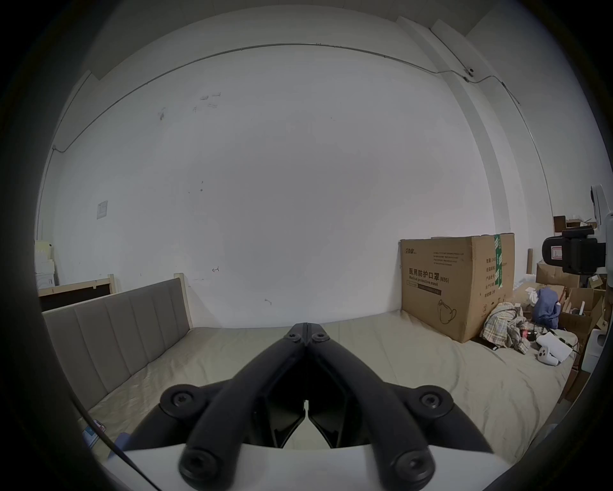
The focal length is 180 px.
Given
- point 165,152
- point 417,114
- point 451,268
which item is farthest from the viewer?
point 417,114

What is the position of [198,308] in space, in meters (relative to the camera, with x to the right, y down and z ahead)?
(-0.751, 0.435, 1.062)

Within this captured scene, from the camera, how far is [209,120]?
3.524 ft

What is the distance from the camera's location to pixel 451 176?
120.2cm

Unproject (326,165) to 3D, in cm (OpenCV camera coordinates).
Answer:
(13.2, -54.4, 113.4)

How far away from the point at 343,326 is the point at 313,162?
1.065 meters

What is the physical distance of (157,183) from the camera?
1.041 metres

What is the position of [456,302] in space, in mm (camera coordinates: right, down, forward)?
(711, 270, 640)

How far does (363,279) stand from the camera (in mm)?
1145

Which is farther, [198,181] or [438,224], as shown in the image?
[438,224]

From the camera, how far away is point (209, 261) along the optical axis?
107.6cm

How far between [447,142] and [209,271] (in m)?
2.319

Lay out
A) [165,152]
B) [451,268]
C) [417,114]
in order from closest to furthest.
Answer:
[451,268] → [165,152] → [417,114]

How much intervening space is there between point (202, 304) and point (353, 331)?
0.994 meters

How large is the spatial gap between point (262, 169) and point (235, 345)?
3.513 ft

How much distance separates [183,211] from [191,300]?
2.049 feet

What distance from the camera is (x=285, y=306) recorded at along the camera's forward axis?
3.630ft

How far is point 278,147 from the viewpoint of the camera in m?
1.112

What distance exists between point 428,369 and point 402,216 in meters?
0.991

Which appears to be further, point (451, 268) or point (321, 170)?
point (321, 170)

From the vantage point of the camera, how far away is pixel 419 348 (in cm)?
62.8

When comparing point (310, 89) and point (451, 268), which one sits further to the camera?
point (310, 89)

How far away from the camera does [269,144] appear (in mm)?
1107
